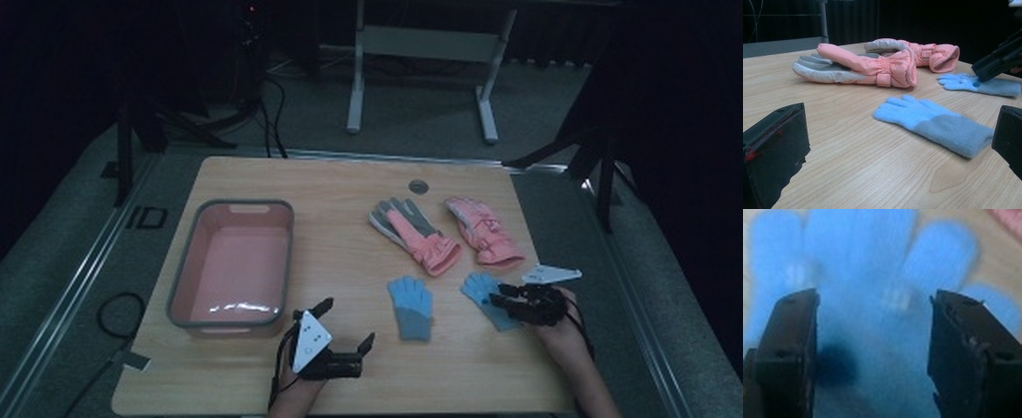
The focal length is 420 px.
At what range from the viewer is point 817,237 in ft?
0.460

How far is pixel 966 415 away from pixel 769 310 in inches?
2.88

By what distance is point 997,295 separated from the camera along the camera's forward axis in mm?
140

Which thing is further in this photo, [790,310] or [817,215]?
[817,215]

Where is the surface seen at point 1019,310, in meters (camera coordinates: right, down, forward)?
(0.042, -0.001, 0.137)

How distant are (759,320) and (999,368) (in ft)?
0.265

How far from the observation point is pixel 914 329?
0.372ft

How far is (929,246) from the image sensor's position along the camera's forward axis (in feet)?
0.465

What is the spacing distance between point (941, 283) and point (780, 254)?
53 millimetres

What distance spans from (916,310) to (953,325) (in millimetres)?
31

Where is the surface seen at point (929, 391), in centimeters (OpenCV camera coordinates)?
(1.3, 2.2, 11.9)

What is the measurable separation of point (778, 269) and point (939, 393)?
6.8 centimetres

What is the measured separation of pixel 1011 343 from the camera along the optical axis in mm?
78

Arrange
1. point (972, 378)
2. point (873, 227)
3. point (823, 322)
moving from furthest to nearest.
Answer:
point (873, 227), point (823, 322), point (972, 378)

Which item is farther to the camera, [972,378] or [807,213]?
[807,213]

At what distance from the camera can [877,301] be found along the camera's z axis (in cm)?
11.7

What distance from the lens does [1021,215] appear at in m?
0.149

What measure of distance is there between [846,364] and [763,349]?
4.3cm

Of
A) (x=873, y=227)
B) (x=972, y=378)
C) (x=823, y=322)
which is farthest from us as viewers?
(x=873, y=227)

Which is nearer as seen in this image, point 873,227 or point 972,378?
point 972,378

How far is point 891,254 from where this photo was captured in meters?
0.137

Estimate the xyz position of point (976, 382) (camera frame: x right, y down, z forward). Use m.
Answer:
(0.016, 0.012, 0.075)

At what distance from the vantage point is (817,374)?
0.367 feet
